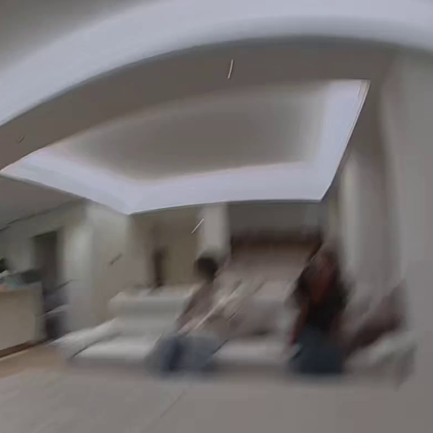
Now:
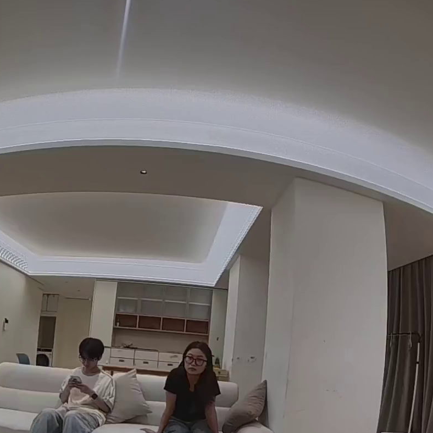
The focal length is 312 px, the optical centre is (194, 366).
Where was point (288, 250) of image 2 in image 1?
[403, 137]
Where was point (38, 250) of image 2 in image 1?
[136, 185]
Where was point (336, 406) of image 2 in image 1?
out of view
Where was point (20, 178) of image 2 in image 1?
[96, 111]
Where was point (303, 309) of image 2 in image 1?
[431, 200]
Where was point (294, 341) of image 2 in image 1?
[427, 236]
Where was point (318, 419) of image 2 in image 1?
out of view
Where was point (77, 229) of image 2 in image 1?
[169, 155]
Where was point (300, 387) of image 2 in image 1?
out of view
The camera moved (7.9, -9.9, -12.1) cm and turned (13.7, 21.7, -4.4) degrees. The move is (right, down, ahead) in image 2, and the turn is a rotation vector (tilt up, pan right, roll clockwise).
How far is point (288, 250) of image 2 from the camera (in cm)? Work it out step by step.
Same point in image 1: (403, 137)
Lens distortion: too large to triangulate
Depth by eye ≈ 214.3 cm
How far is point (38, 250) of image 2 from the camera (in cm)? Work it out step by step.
Same point in image 1: (136, 185)
Lens distortion: too large to triangulate
Depth by eye ≈ 515.8 cm
